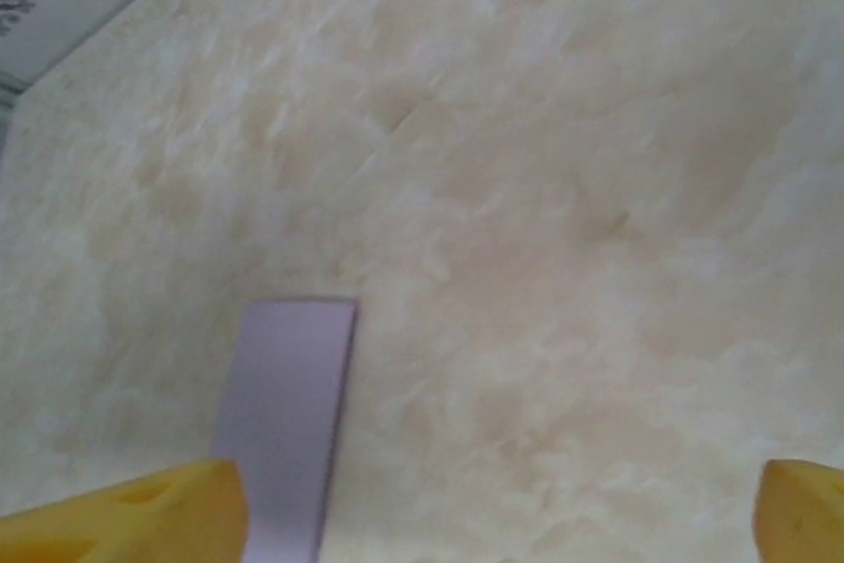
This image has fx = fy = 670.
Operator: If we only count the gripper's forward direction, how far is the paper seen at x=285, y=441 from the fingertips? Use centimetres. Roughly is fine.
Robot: 18
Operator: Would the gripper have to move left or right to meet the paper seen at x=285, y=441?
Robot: left
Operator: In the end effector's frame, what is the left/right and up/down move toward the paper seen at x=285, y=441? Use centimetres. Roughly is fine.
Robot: left by 10, then down by 16
